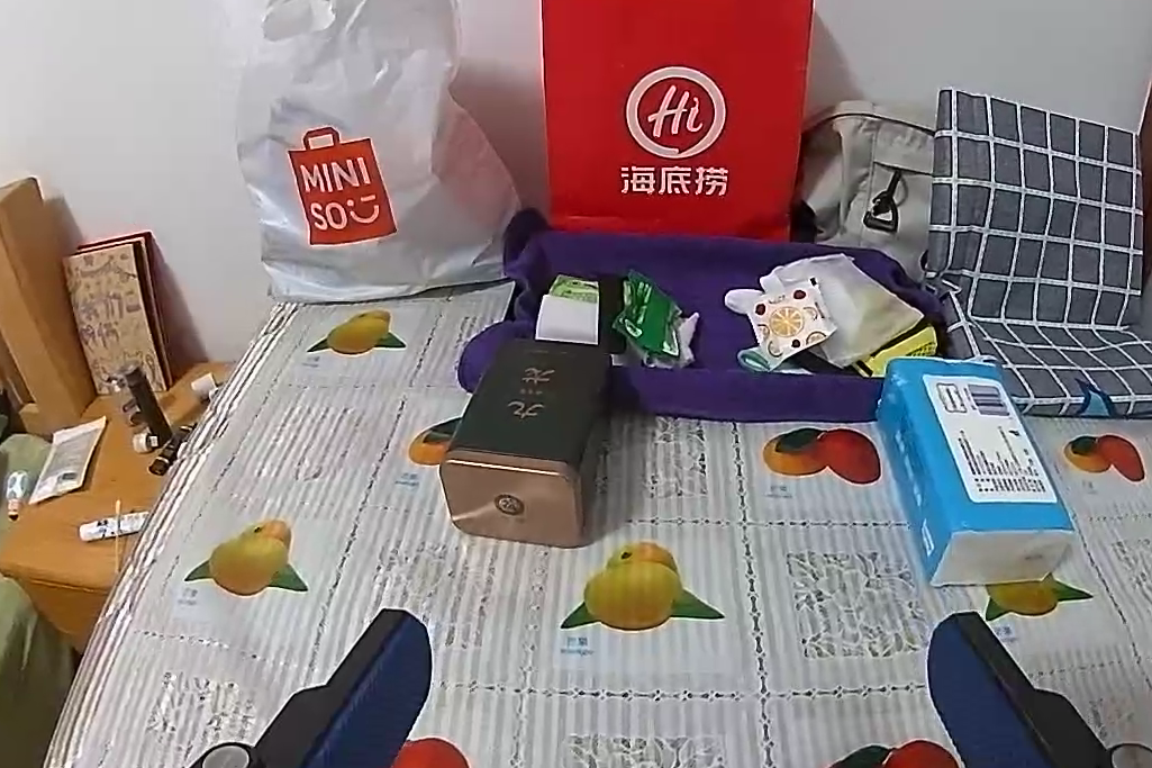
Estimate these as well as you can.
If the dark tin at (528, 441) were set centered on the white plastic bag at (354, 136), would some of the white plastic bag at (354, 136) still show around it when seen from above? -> Yes
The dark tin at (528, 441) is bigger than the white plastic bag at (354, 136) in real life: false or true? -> False
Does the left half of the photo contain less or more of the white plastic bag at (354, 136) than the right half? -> More
